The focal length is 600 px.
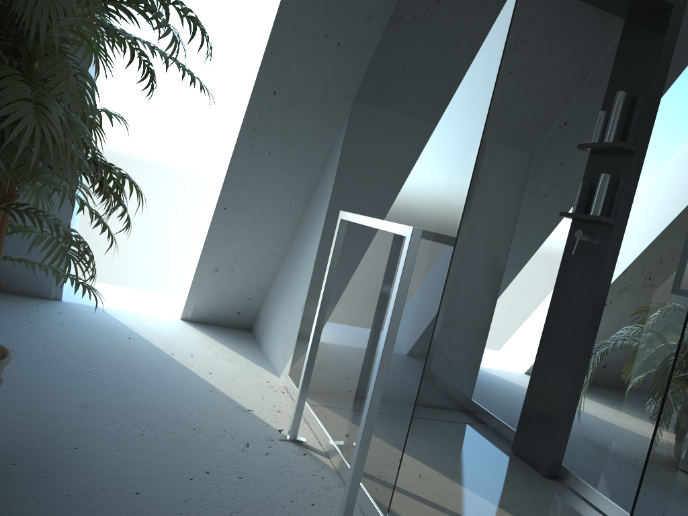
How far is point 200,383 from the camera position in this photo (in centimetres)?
256

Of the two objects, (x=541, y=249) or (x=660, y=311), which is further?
(x=541, y=249)

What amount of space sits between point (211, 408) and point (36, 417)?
628 mm

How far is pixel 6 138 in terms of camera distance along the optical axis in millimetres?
1277

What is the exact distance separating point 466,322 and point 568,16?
4.90 feet

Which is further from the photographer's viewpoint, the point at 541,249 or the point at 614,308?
the point at 541,249

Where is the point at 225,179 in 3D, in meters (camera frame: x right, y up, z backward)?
(-0.58, 0.39, -2.93)

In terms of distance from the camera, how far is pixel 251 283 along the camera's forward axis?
346 centimetres

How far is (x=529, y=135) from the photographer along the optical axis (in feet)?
9.67

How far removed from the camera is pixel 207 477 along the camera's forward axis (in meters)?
1.77

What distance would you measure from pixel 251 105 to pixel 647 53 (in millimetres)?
1650

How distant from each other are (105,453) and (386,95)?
1.58 m

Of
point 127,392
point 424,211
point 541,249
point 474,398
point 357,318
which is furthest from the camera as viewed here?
point 474,398

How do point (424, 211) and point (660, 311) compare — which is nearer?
point (424, 211)

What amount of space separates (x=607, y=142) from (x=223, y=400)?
187 cm

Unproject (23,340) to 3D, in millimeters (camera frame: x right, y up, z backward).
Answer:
(-1385, -358, -2572)

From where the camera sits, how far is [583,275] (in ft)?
8.04

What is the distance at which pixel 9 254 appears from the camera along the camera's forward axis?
3.11m

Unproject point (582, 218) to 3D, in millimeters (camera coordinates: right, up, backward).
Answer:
(969, 163, -2423)

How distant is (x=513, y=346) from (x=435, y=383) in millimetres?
446

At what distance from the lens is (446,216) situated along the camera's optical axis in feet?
5.45

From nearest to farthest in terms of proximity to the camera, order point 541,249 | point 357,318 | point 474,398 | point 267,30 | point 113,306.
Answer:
point 357,318 < point 267,30 < point 541,249 < point 474,398 < point 113,306

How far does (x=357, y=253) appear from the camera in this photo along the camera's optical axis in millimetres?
2261
